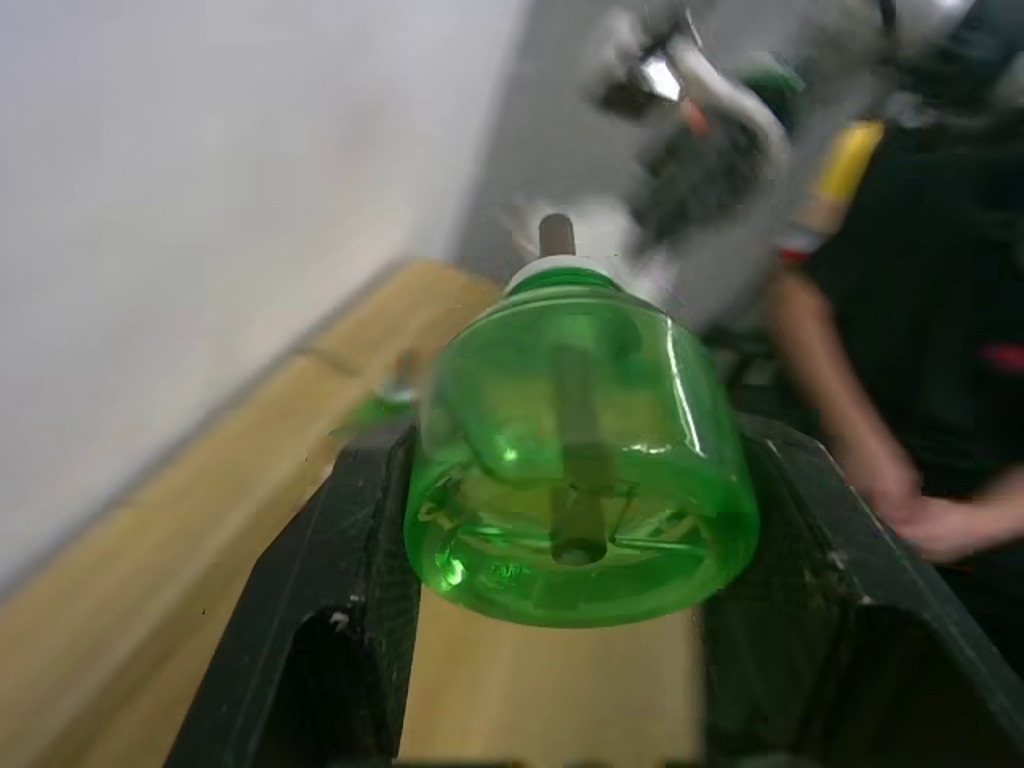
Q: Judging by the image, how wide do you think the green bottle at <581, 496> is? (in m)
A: 0.038 m
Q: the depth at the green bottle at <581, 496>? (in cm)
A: 7.0 cm
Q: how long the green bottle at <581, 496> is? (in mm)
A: 58 mm
